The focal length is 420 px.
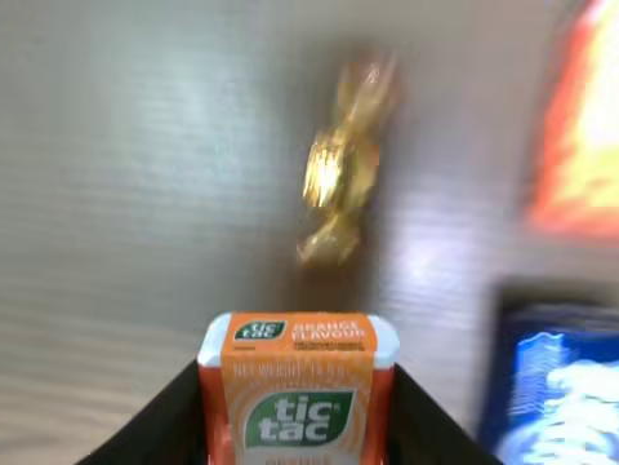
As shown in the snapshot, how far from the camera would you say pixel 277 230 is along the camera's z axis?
0.124 metres

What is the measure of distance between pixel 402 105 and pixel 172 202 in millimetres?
71

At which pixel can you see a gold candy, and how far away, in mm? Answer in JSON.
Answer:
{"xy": [342, 168], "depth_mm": 119}

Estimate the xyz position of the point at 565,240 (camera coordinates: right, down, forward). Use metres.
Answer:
(0.074, 0.002, 0.125)

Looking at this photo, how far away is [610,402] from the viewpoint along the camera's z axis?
11.2 centimetres

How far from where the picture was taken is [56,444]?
0.467ft

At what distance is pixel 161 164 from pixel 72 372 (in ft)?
0.255

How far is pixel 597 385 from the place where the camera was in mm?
112

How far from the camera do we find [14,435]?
0.141 meters

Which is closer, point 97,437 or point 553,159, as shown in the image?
point 553,159

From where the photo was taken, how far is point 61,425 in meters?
0.140

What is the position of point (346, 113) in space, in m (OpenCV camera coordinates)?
(0.010, -0.033, 0.116)

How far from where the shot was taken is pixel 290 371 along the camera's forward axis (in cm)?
7.3

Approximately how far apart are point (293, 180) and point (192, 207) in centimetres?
3.1

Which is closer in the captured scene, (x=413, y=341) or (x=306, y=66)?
(x=306, y=66)

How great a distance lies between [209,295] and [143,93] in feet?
0.203

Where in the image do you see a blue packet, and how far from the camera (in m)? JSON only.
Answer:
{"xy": [568, 388], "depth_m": 0.113}

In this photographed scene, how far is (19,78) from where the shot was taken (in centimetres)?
11.2
